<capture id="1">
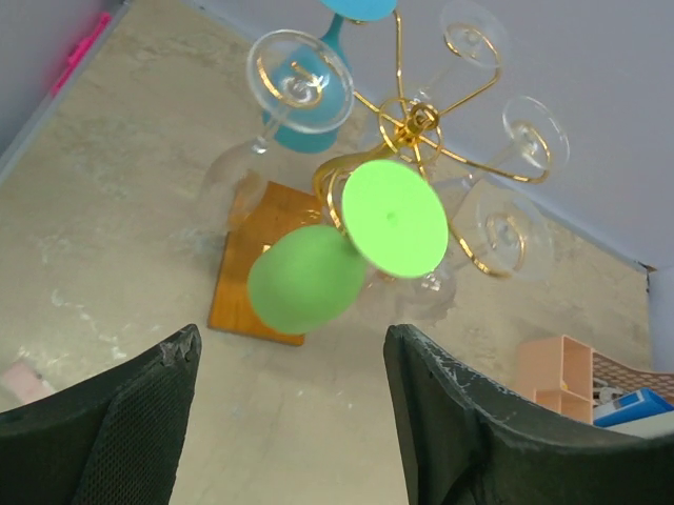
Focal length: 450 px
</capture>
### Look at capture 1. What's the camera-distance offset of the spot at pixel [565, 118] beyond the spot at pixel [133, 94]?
The spot at pixel [565, 118] is 133mm farther back.

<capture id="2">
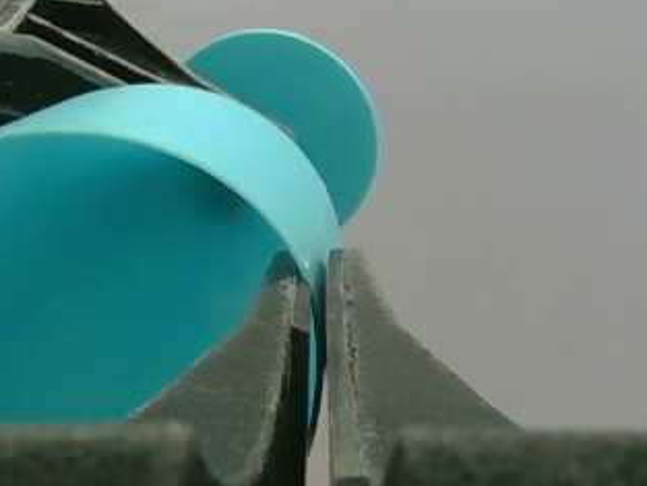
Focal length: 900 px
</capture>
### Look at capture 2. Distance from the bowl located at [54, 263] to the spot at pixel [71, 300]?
Looks like 8mm.

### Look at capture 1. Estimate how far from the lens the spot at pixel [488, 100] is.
The camera is 734mm from the spot at pixel [488, 100].

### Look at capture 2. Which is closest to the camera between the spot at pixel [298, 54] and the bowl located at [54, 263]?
That's the bowl located at [54, 263].

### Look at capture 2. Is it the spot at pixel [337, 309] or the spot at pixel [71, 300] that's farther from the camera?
My answer is the spot at pixel [71, 300].

